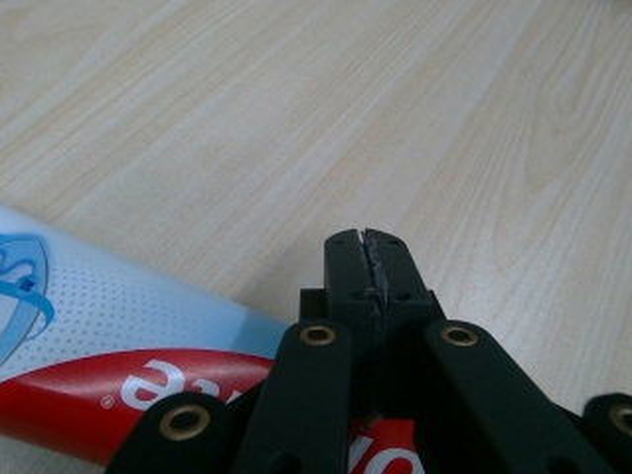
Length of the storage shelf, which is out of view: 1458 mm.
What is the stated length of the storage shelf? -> The stated length of the storage shelf is 1458 mm.
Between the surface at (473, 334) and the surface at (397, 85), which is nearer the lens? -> the surface at (473, 334)
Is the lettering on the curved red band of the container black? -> No, the lettering is white.
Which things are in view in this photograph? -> A gripper, a printed container and a wood-grain surface.
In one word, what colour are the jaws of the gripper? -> Black
